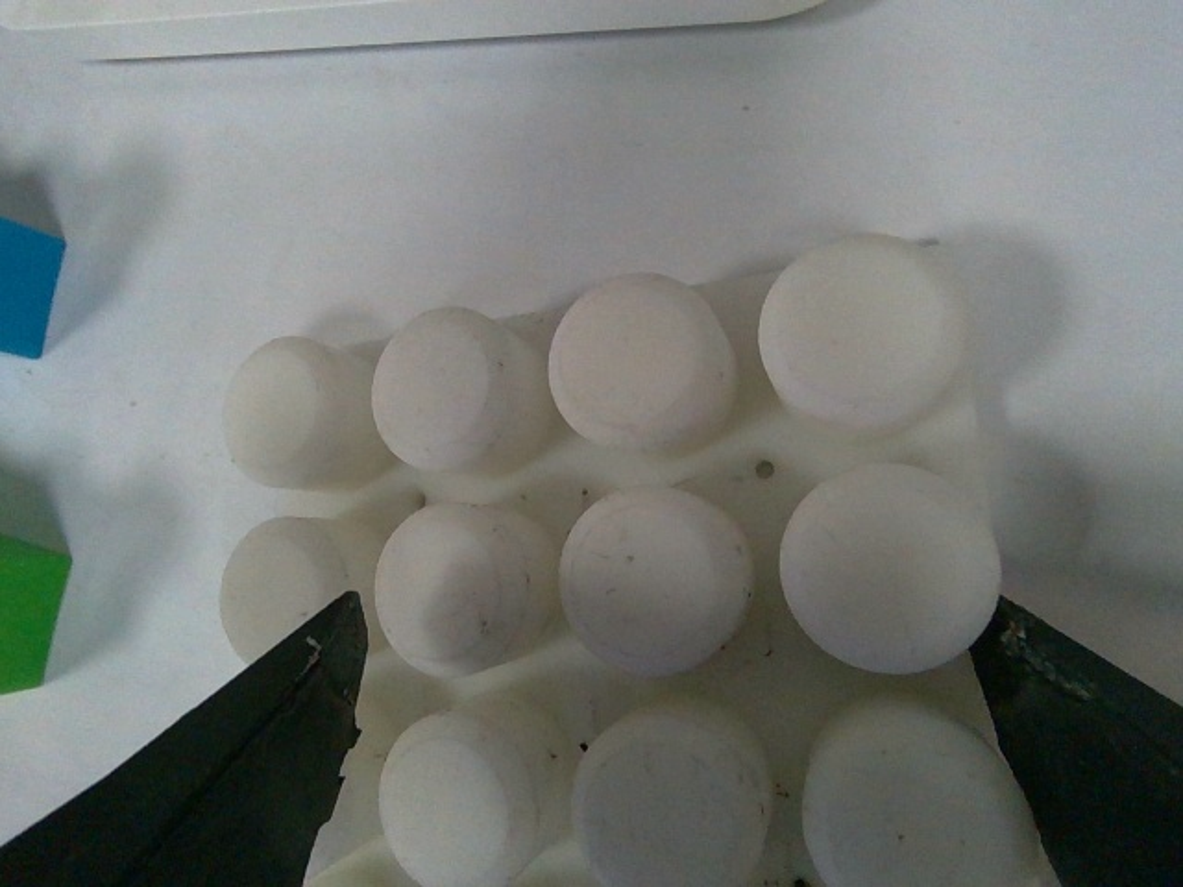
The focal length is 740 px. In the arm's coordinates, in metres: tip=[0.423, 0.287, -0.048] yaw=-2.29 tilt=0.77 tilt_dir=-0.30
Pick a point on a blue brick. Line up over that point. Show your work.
Blue brick: pixel (30, 254)
Where the gripper would land: (650, 617)
Error right in the picture: about -0.162 m
Error up in the picture: about 0.082 m
Picture right, in the arm's axes = (cos(yaw), sin(yaw)) = (cos(-2.29), sin(-2.29)) = (-0.659, -0.752)
Picture up, in the arm's axes = (-sin(yaw), cos(yaw)) = (0.752, -0.659)
Move = error right * picture right + error up * picture up = -0.162 * (-0.659, -0.752) + 0.082 * (0.752, -0.659) = (0.168, 0.068) m
Target = tip + move = (0.423, 0.287) + (0.168, 0.068) = (0.591, 0.355) m
Distance to move = sqrt(0.168^2 + 0.068^2) = 0.181 m
Lined up already (within 0.02 m)? 0.181 >= 0.02, so no
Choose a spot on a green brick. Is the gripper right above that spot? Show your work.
Green brick: pixel (34, 573)
Where the gripper would land: (650, 617)
Error right in the picture: about -0.152 m
Error up in the picture: about 0.004 m
Picture right, in the arm's axes = (cos(yaw), sin(yaw)) = (cos(-2.29), sin(-2.29)) = (-0.659, -0.752)
Picture up, in the arm's axes = (-sin(yaw), cos(yaw)) = (0.752, -0.659)
Move = error right * picture right + error up * picture up = -0.152 * (-0.659, -0.752) + 0.004 * (0.752, -0.659) = (0.103, 0.112) m
Target = tip + move = (0.423, 0.287) + (0.103, 0.112) = (0.526, 0.399) m
Distance to move = sqrt(0.103^2 + 0.112^2) = 0.152 m
Lined up (within 0.02 m)? 0.152 >= 0.02, so no
